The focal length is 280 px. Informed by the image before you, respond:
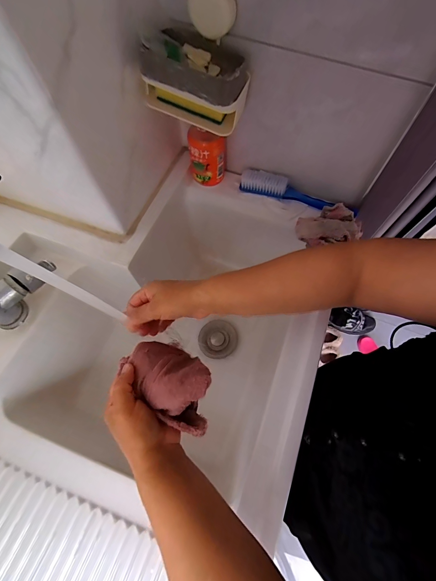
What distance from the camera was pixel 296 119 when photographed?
42.6cm

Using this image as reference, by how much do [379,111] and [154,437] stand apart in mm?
509

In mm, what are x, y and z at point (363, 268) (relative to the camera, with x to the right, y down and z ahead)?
(163, -25, 296)

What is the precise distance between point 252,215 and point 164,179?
0.19m

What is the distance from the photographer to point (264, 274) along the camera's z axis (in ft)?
1.14

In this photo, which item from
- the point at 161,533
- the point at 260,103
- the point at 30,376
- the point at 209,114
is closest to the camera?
the point at 161,533

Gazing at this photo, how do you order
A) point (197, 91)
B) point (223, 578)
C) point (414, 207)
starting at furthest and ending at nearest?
1. point (414, 207)
2. point (197, 91)
3. point (223, 578)

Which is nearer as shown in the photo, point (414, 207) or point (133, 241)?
point (133, 241)

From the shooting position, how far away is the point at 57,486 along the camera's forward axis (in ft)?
1.30

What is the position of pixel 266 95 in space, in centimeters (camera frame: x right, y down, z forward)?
(7.7, -30.6, 41.5)

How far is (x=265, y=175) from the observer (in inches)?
20.52

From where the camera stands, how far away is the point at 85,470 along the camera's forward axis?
1.329ft

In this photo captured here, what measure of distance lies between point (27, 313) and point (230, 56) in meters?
0.49

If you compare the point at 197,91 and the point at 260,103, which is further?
the point at 260,103

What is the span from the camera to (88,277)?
0.53 m

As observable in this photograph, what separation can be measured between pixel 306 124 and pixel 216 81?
0.18 meters

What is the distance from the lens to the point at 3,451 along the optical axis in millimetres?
424

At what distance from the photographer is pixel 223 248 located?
66.5 cm

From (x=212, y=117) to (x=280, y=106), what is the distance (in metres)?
0.12

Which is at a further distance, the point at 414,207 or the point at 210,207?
the point at 414,207

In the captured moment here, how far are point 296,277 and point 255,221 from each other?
0.838 ft

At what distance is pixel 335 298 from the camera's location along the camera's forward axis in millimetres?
328

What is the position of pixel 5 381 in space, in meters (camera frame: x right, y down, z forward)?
(-0.315, 0.134, 0.454)
